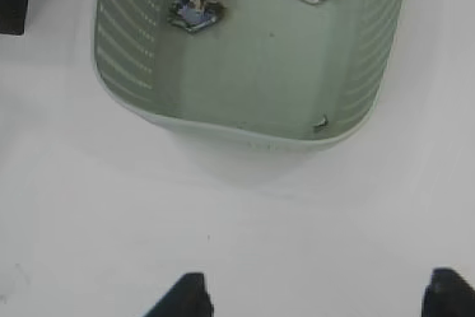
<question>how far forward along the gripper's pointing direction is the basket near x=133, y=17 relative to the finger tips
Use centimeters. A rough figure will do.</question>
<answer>27 centimeters</answer>
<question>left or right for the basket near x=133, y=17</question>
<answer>left</answer>
